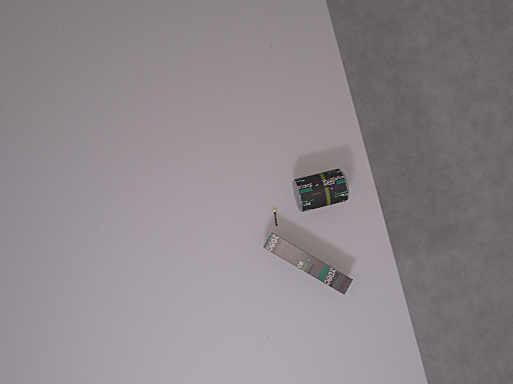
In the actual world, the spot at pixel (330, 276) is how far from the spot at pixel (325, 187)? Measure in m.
0.190
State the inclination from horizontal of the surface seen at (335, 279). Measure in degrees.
0
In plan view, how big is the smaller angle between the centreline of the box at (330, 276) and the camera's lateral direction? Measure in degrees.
30
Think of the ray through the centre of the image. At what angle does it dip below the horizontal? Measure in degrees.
85
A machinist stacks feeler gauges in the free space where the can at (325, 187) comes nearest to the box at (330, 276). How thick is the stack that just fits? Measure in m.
0.072
